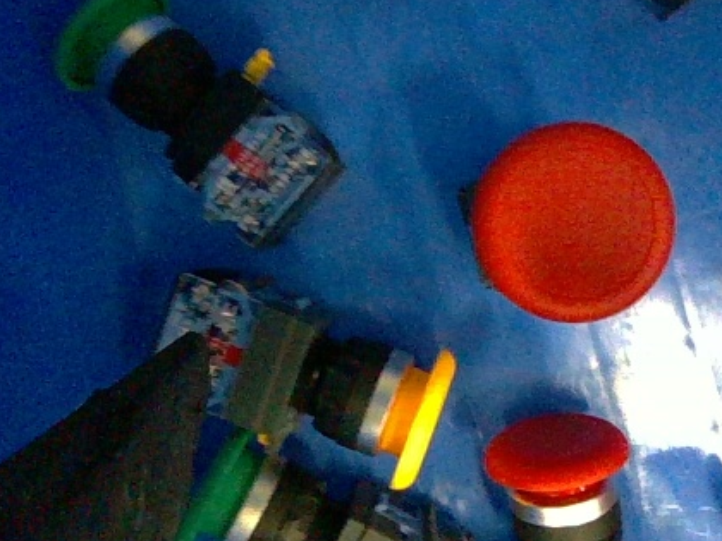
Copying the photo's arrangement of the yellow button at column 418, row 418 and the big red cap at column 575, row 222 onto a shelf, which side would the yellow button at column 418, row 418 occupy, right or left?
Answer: Left
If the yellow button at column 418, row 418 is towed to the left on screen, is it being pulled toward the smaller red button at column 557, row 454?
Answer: No
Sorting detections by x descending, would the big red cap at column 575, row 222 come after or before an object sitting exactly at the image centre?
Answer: Before
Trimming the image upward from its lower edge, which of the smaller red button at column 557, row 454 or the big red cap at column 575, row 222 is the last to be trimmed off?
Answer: The big red cap
